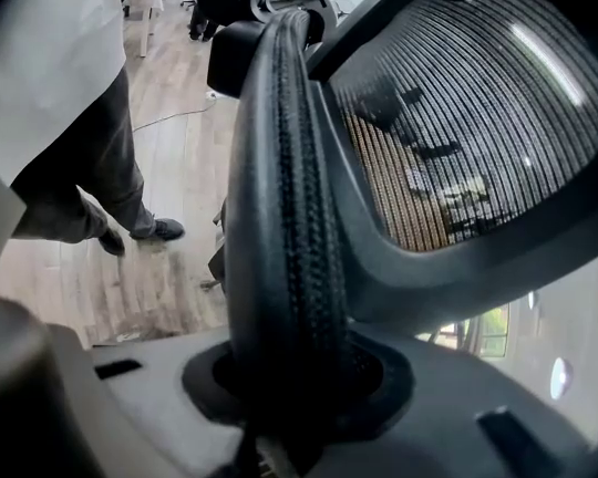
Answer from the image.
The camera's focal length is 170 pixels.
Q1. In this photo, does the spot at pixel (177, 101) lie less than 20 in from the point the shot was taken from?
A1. no

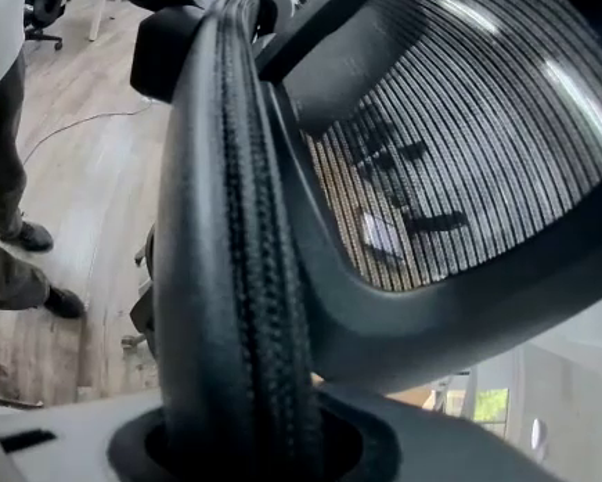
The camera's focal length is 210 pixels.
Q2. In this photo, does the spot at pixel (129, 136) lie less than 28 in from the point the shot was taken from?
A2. no

